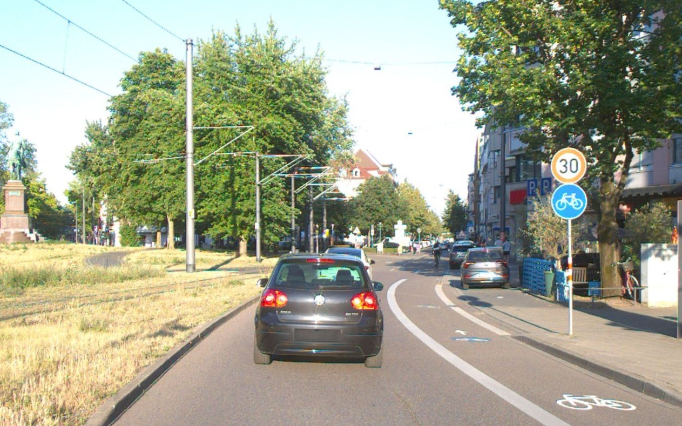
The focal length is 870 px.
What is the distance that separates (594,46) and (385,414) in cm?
1692

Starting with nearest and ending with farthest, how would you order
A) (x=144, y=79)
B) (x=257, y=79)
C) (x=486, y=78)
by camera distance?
(x=486, y=78) < (x=257, y=79) < (x=144, y=79)

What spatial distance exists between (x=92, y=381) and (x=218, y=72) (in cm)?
5327

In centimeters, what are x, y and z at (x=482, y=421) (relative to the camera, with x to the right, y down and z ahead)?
(133, 187, 817)

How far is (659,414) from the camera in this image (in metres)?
8.68

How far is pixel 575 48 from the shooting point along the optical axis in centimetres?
2344

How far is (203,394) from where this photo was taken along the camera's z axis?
922cm

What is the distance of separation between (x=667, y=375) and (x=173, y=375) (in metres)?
5.96

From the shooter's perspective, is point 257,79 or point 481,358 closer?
point 481,358

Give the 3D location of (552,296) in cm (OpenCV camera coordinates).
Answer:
(617, 233, 2560)

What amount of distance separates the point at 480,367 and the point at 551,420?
3696 millimetres

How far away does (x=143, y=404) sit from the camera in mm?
8578

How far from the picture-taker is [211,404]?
28.4ft

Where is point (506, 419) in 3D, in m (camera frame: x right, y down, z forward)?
(1.58, 1.88, 8.29)

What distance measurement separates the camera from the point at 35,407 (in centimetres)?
749

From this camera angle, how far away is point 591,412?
29.1 feet

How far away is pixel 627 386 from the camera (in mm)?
10521

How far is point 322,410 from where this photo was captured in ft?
27.9

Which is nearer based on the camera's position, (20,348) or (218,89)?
(20,348)

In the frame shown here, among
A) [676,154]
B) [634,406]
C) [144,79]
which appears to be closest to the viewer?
[634,406]

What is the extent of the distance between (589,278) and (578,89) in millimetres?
6617

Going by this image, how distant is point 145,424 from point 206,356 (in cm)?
491

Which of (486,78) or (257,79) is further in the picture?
(257,79)
